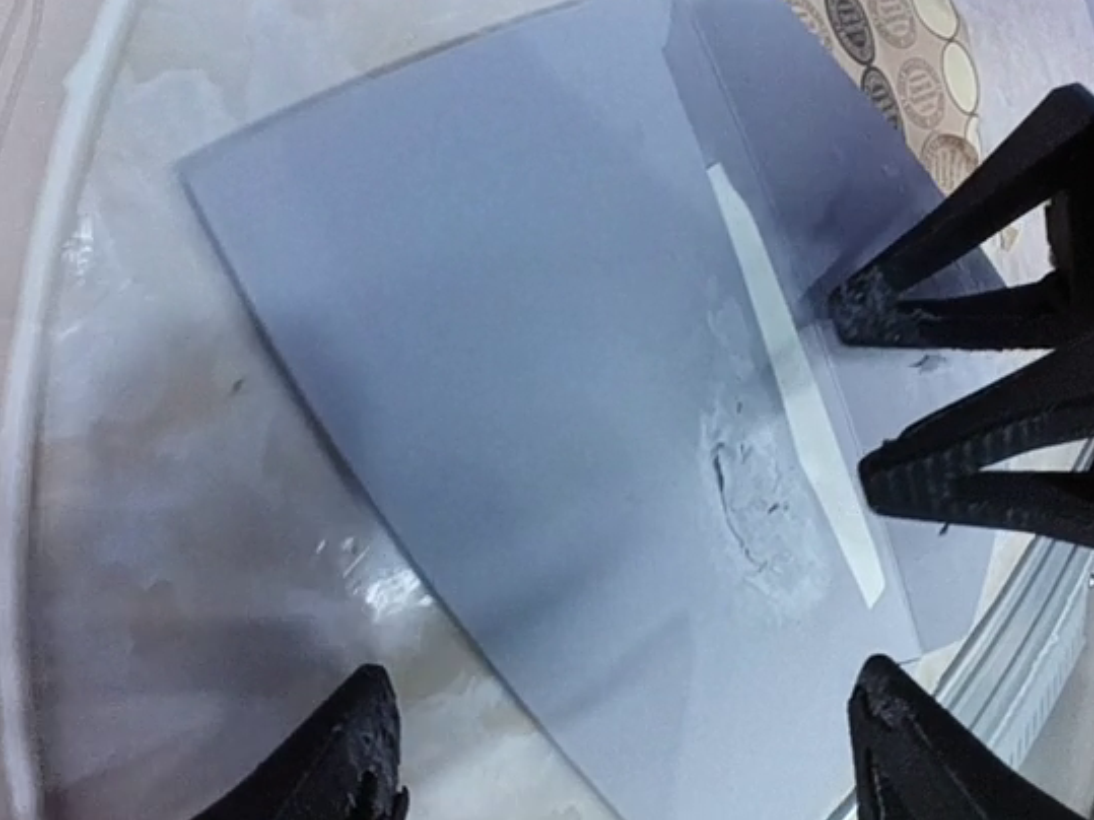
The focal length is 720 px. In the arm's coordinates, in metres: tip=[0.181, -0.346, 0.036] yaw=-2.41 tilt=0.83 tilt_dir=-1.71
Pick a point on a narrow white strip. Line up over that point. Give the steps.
Narrow white strip: pixel (823, 463)
Where the gripper would land: (510, 640)
Offset right in the image ≈ 0.091 m
Offset up in the image ≈ 0.022 m
Image right, in the arm's axes = (cos(yaw), sin(yaw)) = (cos(-2.41), sin(-2.41)) = (-0.744, -0.668)
Image up, in the arm's axes = (-sin(yaw), cos(yaw)) = (0.668, -0.744)
Move = offset right * image right + offset up * image up = 0.091 * (-0.744, -0.668) + 0.022 * (0.668, -0.744) = (-0.053, -0.077) m
Goal = tip + move = (0.181, -0.346) + (-0.053, -0.077) = (0.128, -0.423) m
Length of the move = sqrt((-0.053)^2 + (-0.077)^2) = 0.093 m
Lined up before moving (within 0.02 m)? 0.093 >= 0.02, so no
